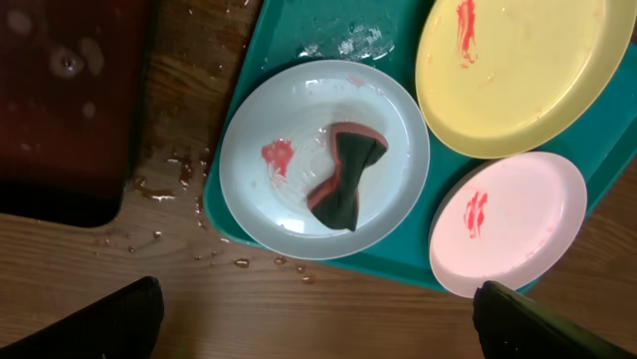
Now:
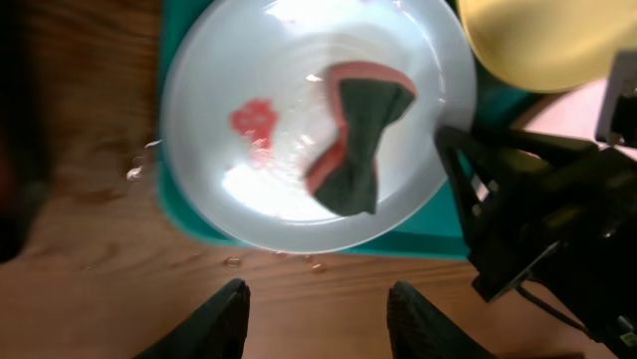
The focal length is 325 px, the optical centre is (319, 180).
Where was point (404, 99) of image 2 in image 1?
[378, 149]
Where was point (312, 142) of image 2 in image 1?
[314, 174]
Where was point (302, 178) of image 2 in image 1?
[304, 199]
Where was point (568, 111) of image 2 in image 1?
[503, 174]
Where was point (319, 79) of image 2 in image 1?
[324, 131]
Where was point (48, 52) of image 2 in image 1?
[158, 95]
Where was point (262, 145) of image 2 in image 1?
[279, 171]
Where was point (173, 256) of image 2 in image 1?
[198, 250]
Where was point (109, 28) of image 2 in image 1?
[199, 85]
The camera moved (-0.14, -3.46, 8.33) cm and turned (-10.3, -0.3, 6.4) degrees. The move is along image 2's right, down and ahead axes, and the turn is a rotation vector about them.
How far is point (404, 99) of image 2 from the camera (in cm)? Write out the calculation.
In image 1: (378, 149)
Lens distortion: small
Without the rotation = (378, 149) rotated by (10.3, 0.3, -6.4) degrees = (375, 82)
Parallax in x = 375 − 404 = -29 px
Pixels from centre = 375 − 319 = 56 px
Depth = (focal length × move right − pixels from centre × move ahead) ÷ parallax = (325 × (-0.14) − 56 × 8.33) ÷ (-29) = (-45.5 − 466.48) ÷ (-29) = -511.98 ÷ (-29) = 17.7 cm
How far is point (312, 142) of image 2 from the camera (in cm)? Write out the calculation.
In image 1: (314, 174)
Lens distortion: small
Without the rotation = (314, 174) rotated by (10.3, 0.3, -6.4) degrees = (312, 115)
Parallax in y = 115 − 142 = -27 px
Pixels from centre = 115 − 180 = -65 px
Depth = (focal length × move down − pixels from centre × move ahead) ÷ parallax = (325 × (-3.46) − (-65) × 8.33) ÷ (-27) = (-1124.5 − (-541.45)) ÷ (-27) = -583.05 ÷ (-27) = 21.6 cm
